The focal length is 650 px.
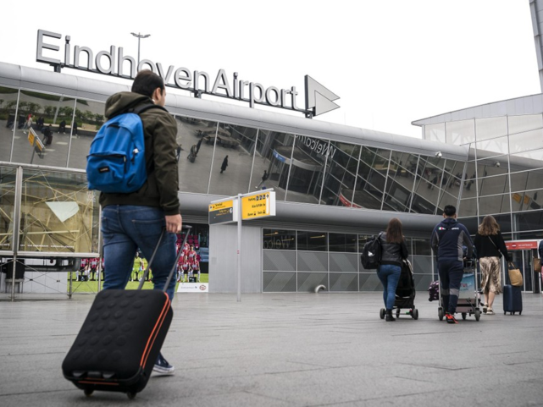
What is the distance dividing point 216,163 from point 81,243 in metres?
10.8

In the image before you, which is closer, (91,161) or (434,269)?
(91,161)

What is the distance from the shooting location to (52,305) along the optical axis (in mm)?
16053

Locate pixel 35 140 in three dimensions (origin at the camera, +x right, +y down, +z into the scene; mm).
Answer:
(-9070, -2406, 24974)

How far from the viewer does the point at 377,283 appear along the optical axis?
37.3 meters

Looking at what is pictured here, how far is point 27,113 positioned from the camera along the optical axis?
24319 mm

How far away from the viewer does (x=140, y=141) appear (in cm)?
395

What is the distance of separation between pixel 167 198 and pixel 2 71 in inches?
860

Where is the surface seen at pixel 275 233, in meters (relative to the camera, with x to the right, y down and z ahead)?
(0.22, 1.52, 33.22)

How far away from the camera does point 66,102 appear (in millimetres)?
24881

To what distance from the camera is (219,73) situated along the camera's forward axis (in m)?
32.1

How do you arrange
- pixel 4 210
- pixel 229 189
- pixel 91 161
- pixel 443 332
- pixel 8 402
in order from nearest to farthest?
pixel 8 402
pixel 91 161
pixel 443 332
pixel 4 210
pixel 229 189

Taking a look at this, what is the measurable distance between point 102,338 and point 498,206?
34888 mm

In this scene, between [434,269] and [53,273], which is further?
[434,269]

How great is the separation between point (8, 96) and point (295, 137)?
1292cm

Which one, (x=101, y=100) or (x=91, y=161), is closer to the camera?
(x=91, y=161)

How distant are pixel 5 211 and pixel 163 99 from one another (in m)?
15.2

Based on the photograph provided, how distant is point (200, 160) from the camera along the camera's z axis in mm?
28760

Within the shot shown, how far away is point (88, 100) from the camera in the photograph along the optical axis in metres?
25.2

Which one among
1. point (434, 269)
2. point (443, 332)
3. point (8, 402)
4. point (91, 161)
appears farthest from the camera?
point (434, 269)

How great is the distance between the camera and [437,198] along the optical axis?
37383 millimetres

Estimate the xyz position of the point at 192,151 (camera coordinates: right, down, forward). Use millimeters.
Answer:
(-3458, -2269, 28483)

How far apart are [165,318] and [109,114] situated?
1.39m
